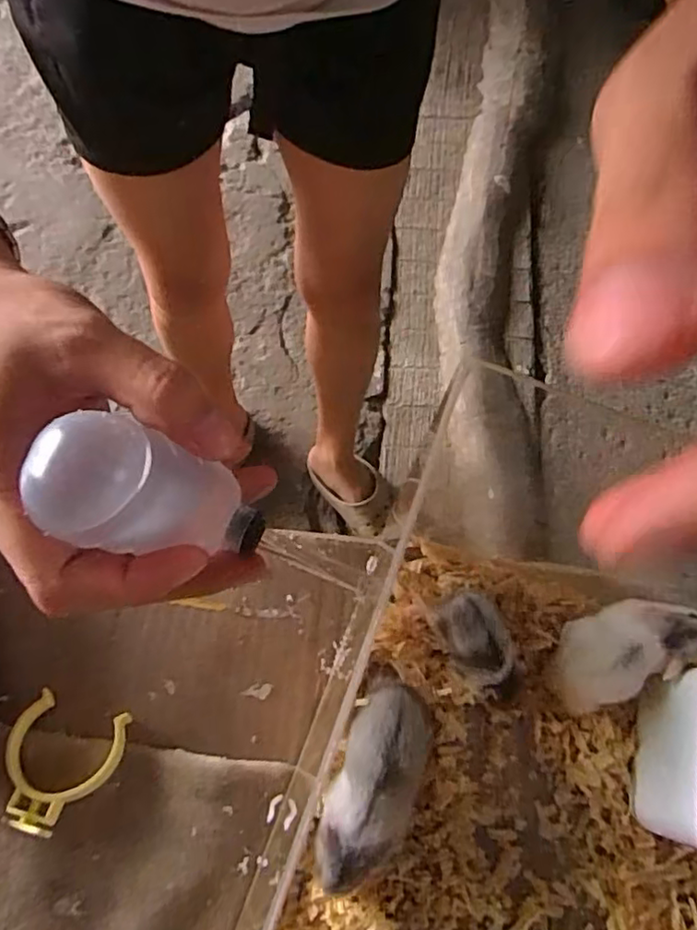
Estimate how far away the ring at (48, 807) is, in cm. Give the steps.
Edge pixels: (52, 692), (10, 827)
Physical size ≈ 5.7 cm
Apparent size = √((52 − 10)² + (827 − 692)²) = 141 px
Focal length ≈ 620 px
Distance from the camera = focal length × physical size / apparent size = 620 × 5.7 / 141 = 25.1 cm
